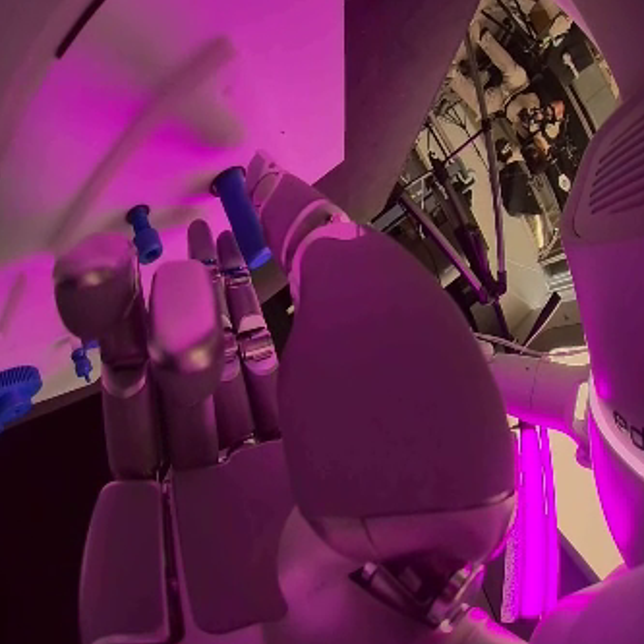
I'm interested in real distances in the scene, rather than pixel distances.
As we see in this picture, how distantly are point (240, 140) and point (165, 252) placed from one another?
7.7 cm

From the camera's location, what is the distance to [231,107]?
0.297 feet

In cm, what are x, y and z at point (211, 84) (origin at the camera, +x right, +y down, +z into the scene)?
(-4.0, -7.0, 7.4)

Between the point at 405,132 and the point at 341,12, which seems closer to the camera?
the point at 341,12

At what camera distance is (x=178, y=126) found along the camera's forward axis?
7.9 centimetres

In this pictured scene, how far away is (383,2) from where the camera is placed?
8.6 centimetres

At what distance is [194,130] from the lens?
0.086m

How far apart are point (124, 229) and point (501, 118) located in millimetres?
2754

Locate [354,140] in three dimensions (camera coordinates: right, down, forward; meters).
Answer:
(0.031, -0.126, 0.204)

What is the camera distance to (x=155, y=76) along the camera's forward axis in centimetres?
5.7

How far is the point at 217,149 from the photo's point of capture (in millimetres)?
105

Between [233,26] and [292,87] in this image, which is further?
[292,87]

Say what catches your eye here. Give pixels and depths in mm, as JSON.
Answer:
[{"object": "peg", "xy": [240, 209], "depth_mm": 117}]

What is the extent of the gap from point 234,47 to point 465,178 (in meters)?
1.657

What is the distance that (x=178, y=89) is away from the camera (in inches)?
2.63

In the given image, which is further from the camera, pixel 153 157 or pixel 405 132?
pixel 405 132

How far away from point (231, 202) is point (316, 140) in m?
0.081

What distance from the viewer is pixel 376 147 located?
25.0 cm
